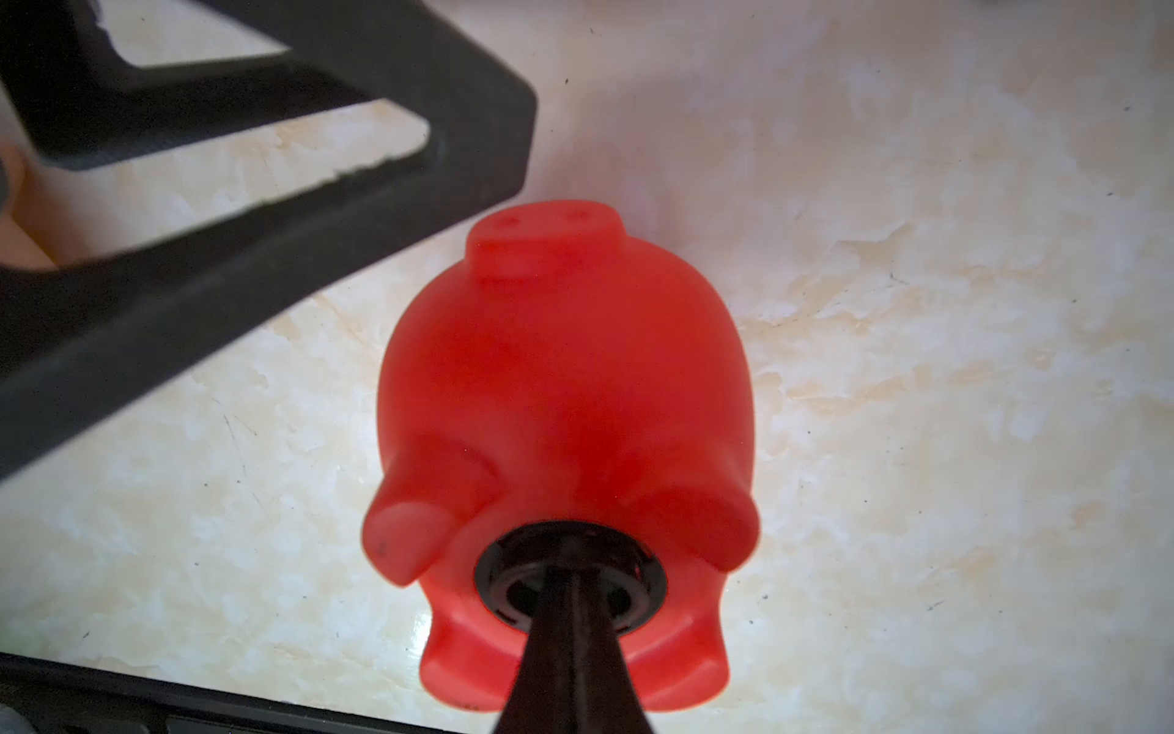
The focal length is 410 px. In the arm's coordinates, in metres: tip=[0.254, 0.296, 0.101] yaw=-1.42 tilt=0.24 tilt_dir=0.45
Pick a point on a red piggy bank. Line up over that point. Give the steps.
Red piggy bank: pixel (564, 380)
Where the gripper would land: (590, 423)
Offset right in the picture: about -0.002 m
Offset up in the picture: about 0.048 m
Picture right, in the arm's axes = (cos(yaw), sin(yaw)) = (cos(-1.42), sin(-1.42)) = (0.150, -0.989)
Picture up, in the arm's axes = (-sin(yaw), cos(yaw)) = (0.989, 0.150)
Move = offset right * picture right + offset up * picture up = -0.002 * (0.150, -0.989) + 0.048 * (0.989, 0.150) = (0.047, 0.009) m
New position = tip + move = (0.254, 0.296) + (0.047, 0.009) = (0.301, 0.305) m
Length of the move = sqrt(0.047^2 + 0.009^2) = 0.048 m
Lined up before the move (within 0.02 m)? 0.048 >= 0.02, so no
